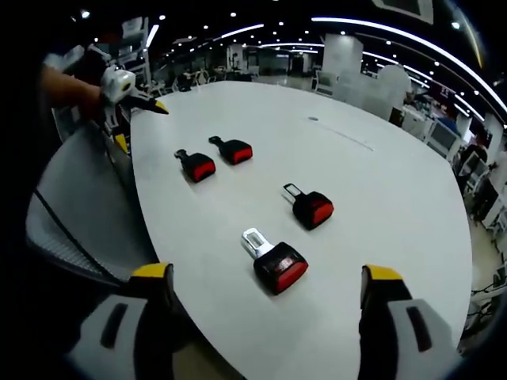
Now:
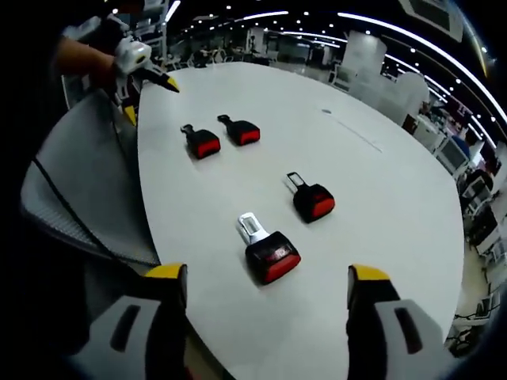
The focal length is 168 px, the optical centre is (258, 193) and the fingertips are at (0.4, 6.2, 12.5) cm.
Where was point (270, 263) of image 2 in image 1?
[278, 273]
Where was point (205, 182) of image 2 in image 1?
[205, 204]
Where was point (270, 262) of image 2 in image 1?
[278, 272]
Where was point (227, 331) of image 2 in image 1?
[244, 343]
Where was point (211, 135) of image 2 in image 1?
[205, 158]
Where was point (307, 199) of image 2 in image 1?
[306, 207]
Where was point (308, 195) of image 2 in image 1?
[306, 203]
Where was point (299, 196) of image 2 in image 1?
[298, 206]
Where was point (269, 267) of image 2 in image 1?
[278, 277]
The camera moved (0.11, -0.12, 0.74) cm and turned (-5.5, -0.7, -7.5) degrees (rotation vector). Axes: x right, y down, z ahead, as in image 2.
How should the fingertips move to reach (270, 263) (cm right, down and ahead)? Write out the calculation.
Match in image 1: (278, 273)
Lens distortion: small
Without the rotation = (278, 273) rotated by (5.5, 0.7, 7.5) degrees = (270, 256)
Parallax in y = 256 − 263 = -7 px, too small to triangulate
Estimated depth ≈ 16.2 cm
Right of the camera ≈ 1.2 cm
Down from the camera ≈ 7.2 cm
From the fingertips = (right, down, depth) − fingertips = (1.2, 7.2, 16.2) − (0.4, 6.2, 12.5) = (0.8, 1.0, 3.7) cm
Between the fingers? no
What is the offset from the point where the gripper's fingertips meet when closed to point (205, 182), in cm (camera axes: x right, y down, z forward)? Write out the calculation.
Match in image 1: (205, 204)
Lens distortion: small
Without the rotation = (205, 204) rotated by (5.5, 0.7, 7.5) degrees = (207, 181)
Parallax in x = 207 − 205 = 2 px, too small to triangulate
Estimated depth ≈ 26.2 cm
Right of the camera ≈ -8.5 cm
Down from the camera ≈ -1.8 cm
From the fingertips = (right, down, depth) − fingertips = (-8.5, -1.8, 26.2) − (0.4, 6.2, 12.5) = (-8.9, -8.0, 13.7) cm
Between the fingers? no
